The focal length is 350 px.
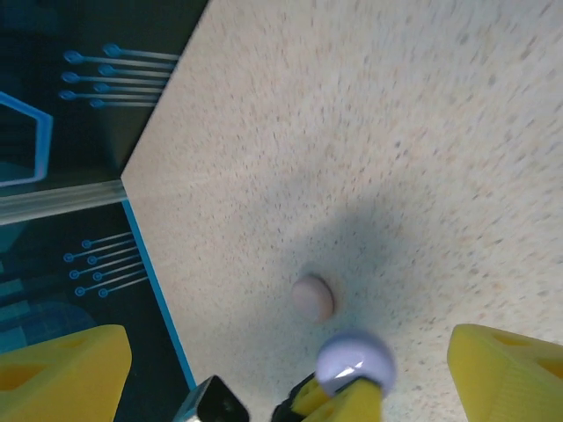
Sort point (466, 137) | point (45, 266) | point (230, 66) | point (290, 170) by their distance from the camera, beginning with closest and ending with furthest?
point (466, 137) → point (290, 170) → point (230, 66) → point (45, 266)

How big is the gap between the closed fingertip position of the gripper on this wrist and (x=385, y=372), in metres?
0.135

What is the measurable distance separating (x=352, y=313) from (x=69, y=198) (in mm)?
657

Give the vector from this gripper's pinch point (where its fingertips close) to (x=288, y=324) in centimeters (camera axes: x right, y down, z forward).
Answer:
(0.5, 9.8, 31.9)

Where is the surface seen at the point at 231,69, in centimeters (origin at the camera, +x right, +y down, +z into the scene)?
(-5.7, -16.2, 38.5)

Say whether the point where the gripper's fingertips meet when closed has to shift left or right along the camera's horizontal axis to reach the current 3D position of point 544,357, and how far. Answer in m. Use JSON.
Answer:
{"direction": "right", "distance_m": 0.053}

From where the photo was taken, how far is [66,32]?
1.186 ft

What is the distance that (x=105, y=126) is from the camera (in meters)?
0.550

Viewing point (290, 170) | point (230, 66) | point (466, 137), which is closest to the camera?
point (466, 137)

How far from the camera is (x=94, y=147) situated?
60.1 cm

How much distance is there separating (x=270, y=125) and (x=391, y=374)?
0.256 m

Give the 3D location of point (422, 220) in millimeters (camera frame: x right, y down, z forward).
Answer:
(105, 4, 258)

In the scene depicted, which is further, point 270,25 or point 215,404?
point 270,25

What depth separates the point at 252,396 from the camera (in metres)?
0.521

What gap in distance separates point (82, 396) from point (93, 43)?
42.7 cm

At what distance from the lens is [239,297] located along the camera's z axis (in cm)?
48.3

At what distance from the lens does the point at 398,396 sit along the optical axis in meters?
0.312

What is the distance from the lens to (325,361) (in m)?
0.208

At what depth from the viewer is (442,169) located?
0.240m

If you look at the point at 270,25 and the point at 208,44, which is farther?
the point at 208,44

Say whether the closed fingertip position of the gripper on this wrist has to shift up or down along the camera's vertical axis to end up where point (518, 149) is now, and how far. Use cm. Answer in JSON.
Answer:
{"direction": "up", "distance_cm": 7.4}

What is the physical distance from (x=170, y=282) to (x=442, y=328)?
0.526 metres

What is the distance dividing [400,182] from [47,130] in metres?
0.513

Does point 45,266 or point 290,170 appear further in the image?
point 45,266

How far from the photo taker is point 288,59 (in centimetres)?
31.9

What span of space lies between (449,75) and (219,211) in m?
0.326

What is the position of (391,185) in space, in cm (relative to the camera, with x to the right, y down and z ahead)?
(8.5, -2.3, 27.1)
